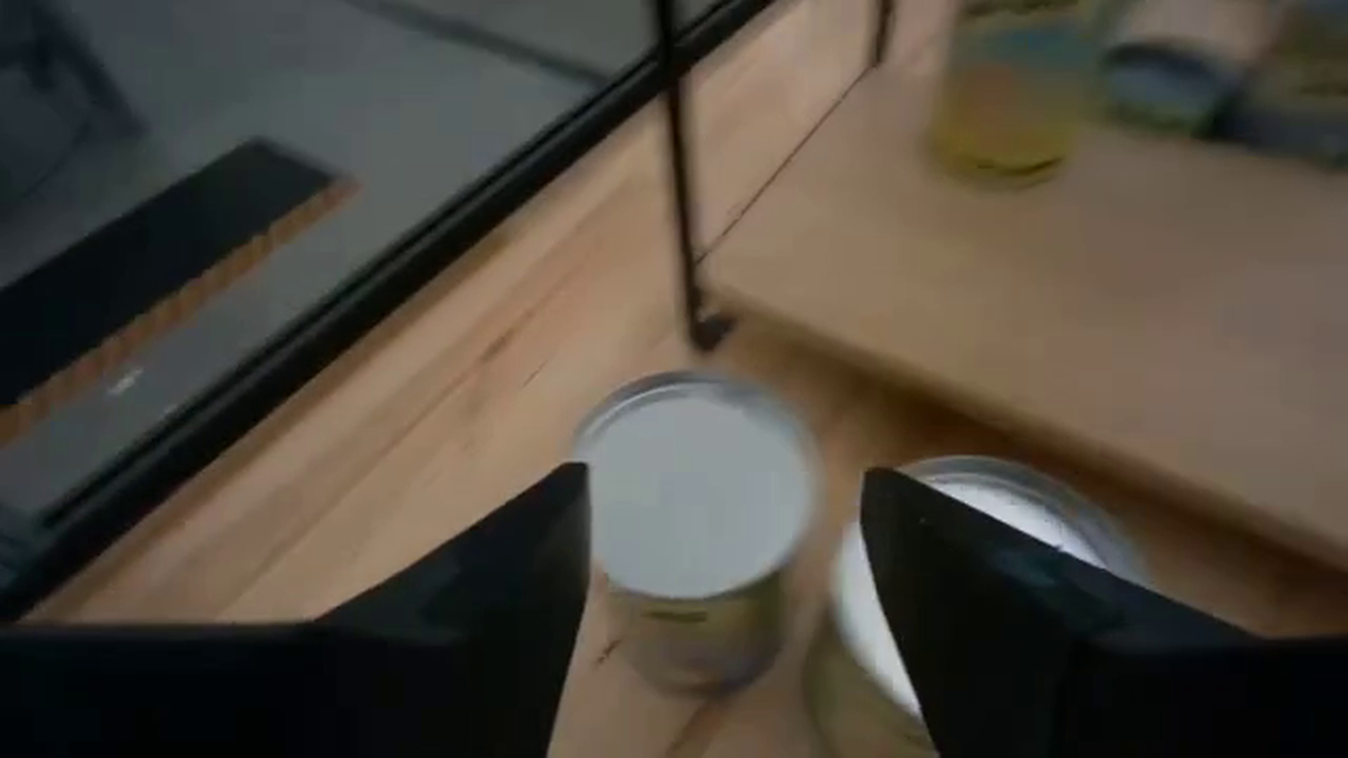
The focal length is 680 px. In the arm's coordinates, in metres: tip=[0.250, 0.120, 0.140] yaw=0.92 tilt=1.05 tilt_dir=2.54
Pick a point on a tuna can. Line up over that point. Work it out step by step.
Tuna can: at (696, 449)
Where the gripper would land: (743, 734)
Offset right in the image ≈ -0.011 m
Offset up in the image ≈ 0.049 m
Image right, in the arm's axes = (cos(yaw), sin(yaw)) = (cos(0.92), sin(0.92)) = (0.606, 0.796)
Image up, in the arm's axes = (-sin(yaw), cos(yaw)) = (-0.796, 0.606)
Move = offset right × image right + offset up × image up = -0.011 × (0.606, 0.796) + 0.049 × (-0.796, 0.606) = (-0.046, 0.021) m
Goal = tip + move = (0.250, 0.120) + (-0.046, 0.021) = (0.204, 0.141) m
Distance to move = √((-0.046)² + 0.021²) = 0.051 m
Lined up to begin with (within 0.02 m)? 0.051 ≥ 0.02, so no
